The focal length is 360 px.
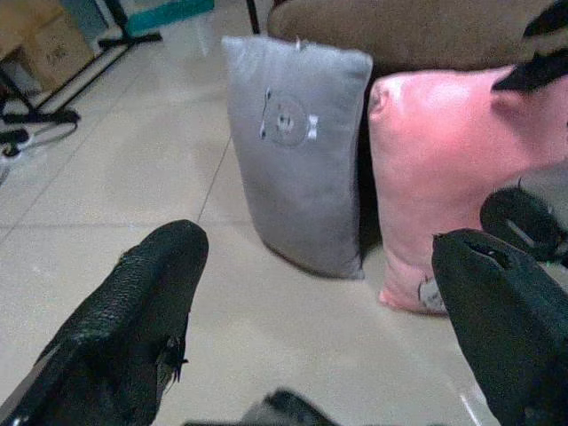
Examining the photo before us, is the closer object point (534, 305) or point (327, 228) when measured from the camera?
point (534, 305)

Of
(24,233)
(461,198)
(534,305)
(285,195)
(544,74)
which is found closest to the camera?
(534,305)

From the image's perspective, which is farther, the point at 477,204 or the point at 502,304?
the point at 477,204

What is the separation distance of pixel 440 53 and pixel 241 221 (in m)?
0.535

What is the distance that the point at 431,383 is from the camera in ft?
1.819

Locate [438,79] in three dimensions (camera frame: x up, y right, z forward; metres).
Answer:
(0.160, 0.179, 0.434)

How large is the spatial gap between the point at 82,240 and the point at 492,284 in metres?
0.992

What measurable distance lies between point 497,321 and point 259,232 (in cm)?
66.8

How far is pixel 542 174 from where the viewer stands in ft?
1.236

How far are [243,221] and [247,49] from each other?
401 mm

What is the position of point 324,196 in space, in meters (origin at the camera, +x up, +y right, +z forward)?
(0.023, 0.052, 0.540)

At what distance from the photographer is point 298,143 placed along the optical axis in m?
0.499

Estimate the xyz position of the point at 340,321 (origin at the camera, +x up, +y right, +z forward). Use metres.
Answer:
(-0.194, 0.090, 0.643)

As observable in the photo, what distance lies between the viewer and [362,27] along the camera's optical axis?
1.652ft

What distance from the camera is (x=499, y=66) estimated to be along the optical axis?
0.444 metres

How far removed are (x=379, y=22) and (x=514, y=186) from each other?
279 millimetres

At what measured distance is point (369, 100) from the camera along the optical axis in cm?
48.2

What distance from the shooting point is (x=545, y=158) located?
0.391 metres

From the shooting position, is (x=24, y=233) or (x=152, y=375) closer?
(x=152, y=375)

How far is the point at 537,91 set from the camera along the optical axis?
1.233 feet

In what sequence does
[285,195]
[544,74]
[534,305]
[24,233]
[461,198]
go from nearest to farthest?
1. [534,305]
2. [544,74]
3. [461,198]
4. [285,195]
5. [24,233]

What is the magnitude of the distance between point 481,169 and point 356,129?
160mm

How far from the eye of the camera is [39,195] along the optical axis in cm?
106.5
